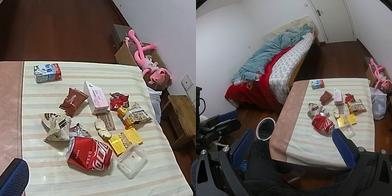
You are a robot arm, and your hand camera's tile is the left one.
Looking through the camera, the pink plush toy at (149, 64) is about 1.29 meters away.
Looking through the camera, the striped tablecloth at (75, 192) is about 0.45 meters away.
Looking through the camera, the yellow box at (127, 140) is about 0.58 meters away.
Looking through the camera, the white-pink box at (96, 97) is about 0.62 meters away.
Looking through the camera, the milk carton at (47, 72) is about 0.63 meters away.
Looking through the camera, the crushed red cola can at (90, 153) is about 0.48 meters away.
